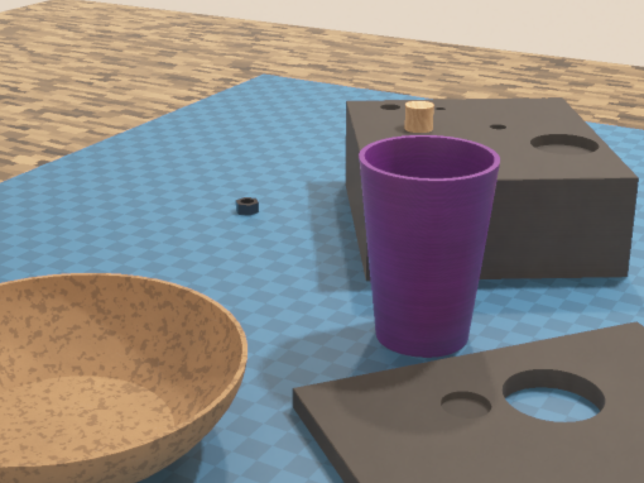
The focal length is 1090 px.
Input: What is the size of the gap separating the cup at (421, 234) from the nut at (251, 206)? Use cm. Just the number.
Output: 18.8
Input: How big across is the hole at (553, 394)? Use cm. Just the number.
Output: 5.1
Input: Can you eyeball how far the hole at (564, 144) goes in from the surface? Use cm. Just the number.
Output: 0.8
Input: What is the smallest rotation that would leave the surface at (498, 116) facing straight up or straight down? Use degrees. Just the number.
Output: 0
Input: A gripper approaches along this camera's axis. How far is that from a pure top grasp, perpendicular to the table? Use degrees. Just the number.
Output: 67
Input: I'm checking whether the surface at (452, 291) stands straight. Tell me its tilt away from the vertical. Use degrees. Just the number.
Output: 6
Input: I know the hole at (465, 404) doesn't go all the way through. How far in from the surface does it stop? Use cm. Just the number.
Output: 0.4
